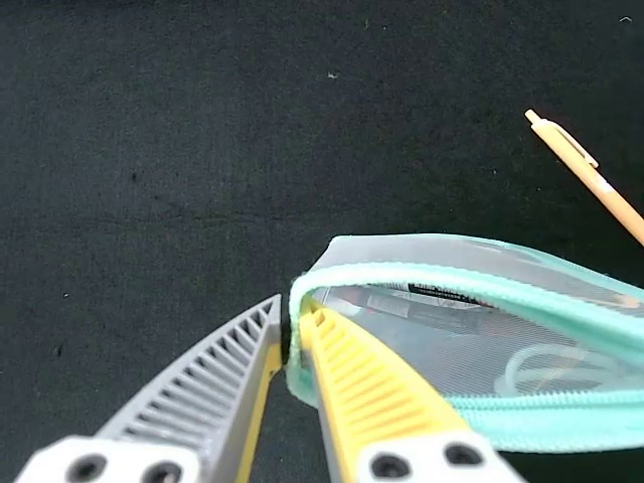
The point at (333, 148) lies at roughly 27.1 cm from the camera.
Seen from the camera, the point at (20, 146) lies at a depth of 30.0 cm.
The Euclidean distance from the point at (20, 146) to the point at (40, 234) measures 6.2 cm.
